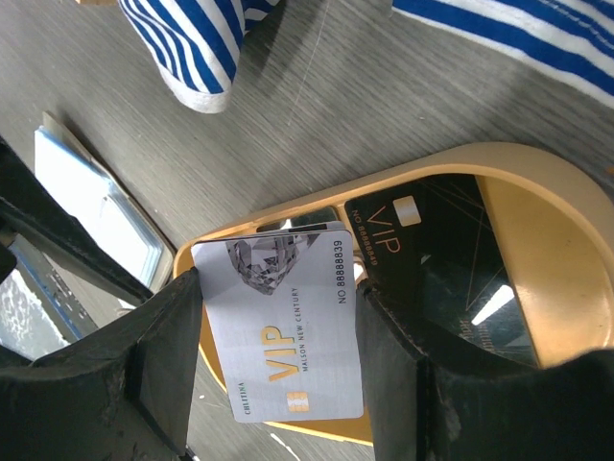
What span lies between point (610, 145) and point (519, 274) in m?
0.048

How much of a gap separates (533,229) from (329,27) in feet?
0.341

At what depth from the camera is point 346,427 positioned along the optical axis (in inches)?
6.92

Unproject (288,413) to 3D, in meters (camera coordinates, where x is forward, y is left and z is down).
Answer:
(0.168, 0.008, 0.075)

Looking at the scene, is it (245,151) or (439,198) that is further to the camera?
(245,151)

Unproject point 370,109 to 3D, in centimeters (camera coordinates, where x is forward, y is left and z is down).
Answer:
(16.2, -2.5, -4.7)

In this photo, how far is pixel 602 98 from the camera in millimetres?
112

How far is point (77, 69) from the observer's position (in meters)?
0.280

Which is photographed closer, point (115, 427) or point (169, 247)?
point (115, 427)

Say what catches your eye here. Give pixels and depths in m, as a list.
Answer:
- pale credit cards [281, 317]: 0.147 m
- tray [559, 250]: 0.135 m

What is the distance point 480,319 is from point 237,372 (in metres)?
0.094

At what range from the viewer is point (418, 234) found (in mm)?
160

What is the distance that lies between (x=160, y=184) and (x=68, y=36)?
0.120 metres

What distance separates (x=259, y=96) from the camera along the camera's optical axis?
19.3 centimetres

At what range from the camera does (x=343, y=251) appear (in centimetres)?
13.7

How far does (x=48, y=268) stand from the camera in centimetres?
47.0

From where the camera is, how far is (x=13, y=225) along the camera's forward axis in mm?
154

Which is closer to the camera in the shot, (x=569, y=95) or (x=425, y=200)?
(x=569, y=95)
